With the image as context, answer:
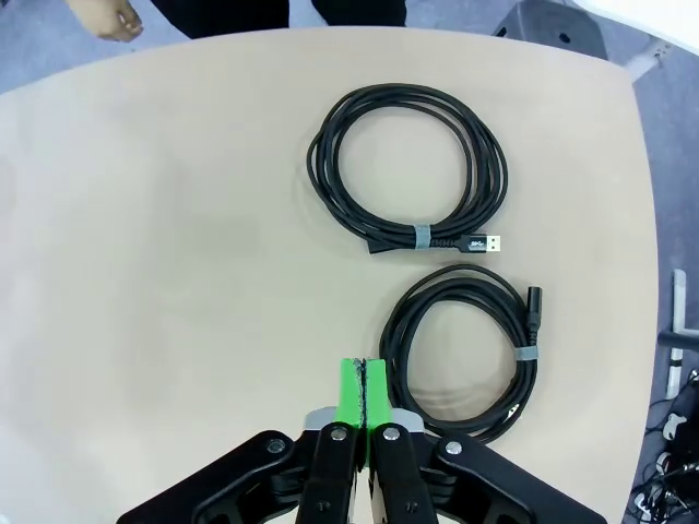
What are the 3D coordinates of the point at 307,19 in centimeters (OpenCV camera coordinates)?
(-16.2, -91.6, 121.5)

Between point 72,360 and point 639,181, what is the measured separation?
59.8 centimetres

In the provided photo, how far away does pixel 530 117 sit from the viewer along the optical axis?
1.035ft

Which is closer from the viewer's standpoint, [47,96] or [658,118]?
[47,96]

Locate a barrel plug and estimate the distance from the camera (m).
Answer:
[534, 305], 0.296 m

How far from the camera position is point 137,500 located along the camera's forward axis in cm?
31.7

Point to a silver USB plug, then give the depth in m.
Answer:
(494, 243), 0.305 m

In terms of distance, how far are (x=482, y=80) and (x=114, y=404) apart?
0.47m

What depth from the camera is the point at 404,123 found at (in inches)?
12.59

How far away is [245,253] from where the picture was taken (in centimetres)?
32.2

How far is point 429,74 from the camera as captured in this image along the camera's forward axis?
0.32 metres

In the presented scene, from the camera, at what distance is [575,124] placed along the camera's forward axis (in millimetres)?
314

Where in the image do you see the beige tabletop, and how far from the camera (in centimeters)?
(165, 218), 32.6 centimeters

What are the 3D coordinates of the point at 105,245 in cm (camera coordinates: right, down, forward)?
(-23.8, -2.7, 32.8)

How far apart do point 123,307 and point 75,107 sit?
0.787ft

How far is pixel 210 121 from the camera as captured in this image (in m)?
0.33

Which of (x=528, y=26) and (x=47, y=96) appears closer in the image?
(x=47, y=96)

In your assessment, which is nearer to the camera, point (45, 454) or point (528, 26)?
point (45, 454)

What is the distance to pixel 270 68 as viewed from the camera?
1.075 ft

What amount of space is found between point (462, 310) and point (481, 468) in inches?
9.21
